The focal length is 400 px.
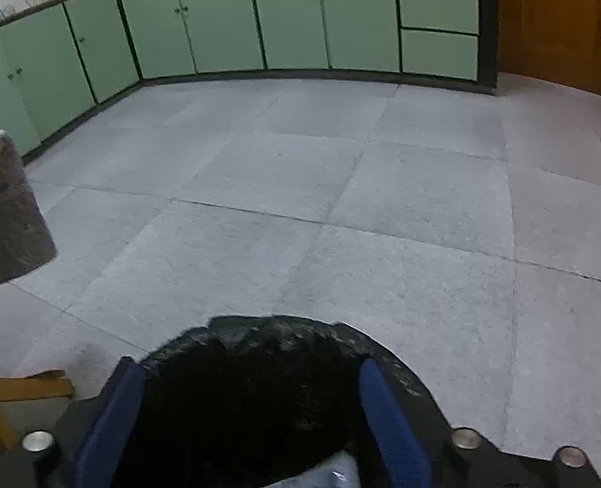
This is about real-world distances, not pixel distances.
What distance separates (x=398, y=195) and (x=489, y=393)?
23.73 inches

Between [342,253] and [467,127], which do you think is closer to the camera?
[342,253]

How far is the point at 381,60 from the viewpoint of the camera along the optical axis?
5.677 ft

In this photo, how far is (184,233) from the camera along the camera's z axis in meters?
1.01

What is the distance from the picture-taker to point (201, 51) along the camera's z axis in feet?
6.68

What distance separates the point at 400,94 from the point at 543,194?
2.832 ft

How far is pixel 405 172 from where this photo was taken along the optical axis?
1.14 meters

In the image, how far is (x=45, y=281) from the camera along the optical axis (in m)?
0.92

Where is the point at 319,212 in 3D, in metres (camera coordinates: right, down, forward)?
(0.051, -0.081, 1.024)

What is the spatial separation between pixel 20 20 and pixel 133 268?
159.3cm

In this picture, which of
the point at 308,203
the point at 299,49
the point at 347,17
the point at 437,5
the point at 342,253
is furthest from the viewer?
the point at 299,49

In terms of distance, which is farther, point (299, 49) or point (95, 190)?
point (299, 49)

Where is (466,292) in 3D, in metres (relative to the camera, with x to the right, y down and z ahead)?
(0.350, 0.098, 0.774)

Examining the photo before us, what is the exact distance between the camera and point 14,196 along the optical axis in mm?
499

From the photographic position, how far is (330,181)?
113.3 centimetres

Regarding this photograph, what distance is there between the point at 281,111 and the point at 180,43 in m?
0.99

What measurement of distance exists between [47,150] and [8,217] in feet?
5.04

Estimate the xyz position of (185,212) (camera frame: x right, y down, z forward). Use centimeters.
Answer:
(-32.4, -9.0, 108.9)

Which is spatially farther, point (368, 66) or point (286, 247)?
point (368, 66)

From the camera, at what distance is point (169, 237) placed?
3.319 ft

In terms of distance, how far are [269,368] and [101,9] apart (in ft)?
7.92

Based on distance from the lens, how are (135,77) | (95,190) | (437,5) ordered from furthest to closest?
(135,77)
(437,5)
(95,190)

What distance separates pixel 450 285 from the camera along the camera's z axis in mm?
794
